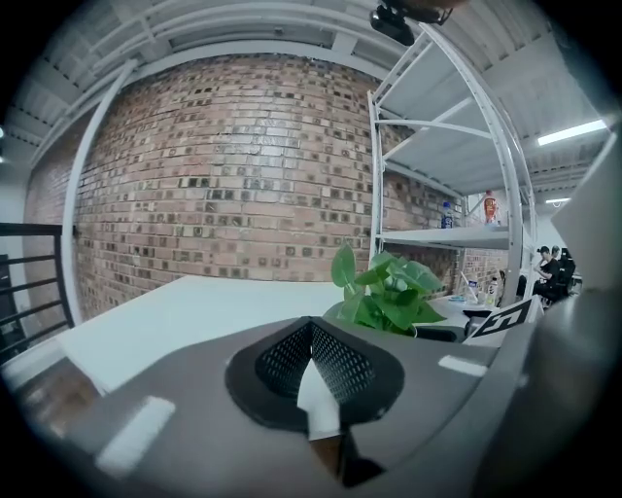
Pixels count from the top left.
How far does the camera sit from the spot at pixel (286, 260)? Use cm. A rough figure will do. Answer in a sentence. The spot at pixel (286, 260) sits 65 cm from the camera.
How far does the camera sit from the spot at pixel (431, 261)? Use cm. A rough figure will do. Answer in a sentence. The spot at pixel (431, 261) sits 83 cm from the camera.
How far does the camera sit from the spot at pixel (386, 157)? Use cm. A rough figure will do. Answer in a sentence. The spot at pixel (386, 157) sits 64 cm from the camera.
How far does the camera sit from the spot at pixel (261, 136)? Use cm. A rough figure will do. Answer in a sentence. The spot at pixel (261, 136) sits 60 cm from the camera.
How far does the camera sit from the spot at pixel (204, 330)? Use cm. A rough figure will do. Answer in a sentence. The spot at pixel (204, 330) sits 26 cm from the camera.
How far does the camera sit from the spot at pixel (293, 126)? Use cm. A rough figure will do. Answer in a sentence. The spot at pixel (293, 126) sits 62 cm from the camera.
